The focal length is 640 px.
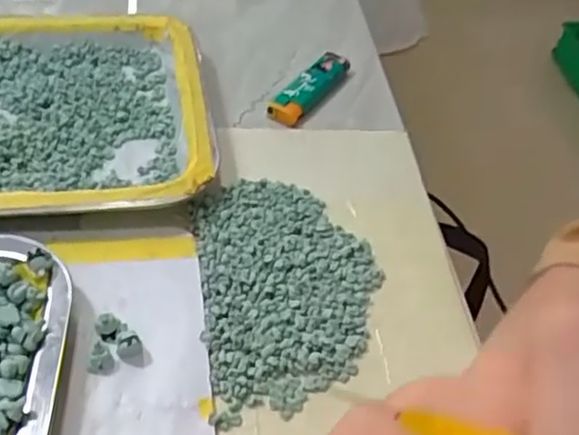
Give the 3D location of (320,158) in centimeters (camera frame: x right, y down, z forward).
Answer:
(1.8, -3.6, 41.6)

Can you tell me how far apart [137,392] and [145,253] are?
83 millimetres

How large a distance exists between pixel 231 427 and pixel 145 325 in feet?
0.218

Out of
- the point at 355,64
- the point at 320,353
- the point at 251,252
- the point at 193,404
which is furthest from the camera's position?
the point at 355,64

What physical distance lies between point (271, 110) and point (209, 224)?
0.367 ft

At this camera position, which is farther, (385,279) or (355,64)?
(355,64)

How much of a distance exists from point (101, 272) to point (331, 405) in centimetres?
13.2

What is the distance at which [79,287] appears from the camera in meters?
0.307

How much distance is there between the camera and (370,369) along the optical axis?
307 millimetres

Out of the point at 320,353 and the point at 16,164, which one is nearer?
the point at 320,353

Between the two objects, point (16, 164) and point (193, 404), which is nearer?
point (193, 404)

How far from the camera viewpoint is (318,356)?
0.981 feet

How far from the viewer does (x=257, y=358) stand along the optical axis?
29.5cm

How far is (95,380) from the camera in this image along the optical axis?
0.893ft

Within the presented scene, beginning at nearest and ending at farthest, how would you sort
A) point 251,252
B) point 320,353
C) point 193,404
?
point 193,404 → point 320,353 → point 251,252

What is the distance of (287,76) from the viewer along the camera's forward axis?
0.476m

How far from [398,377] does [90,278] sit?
0.160 metres

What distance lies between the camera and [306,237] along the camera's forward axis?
0.352m

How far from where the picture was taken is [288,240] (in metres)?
0.348

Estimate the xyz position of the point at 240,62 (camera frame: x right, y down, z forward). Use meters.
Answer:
(-0.037, -0.107, 0.464)

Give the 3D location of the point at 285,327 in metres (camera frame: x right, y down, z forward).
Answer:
(-0.002, 0.054, 0.307)

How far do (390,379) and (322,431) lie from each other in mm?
46

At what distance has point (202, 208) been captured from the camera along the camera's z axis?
35.8 cm
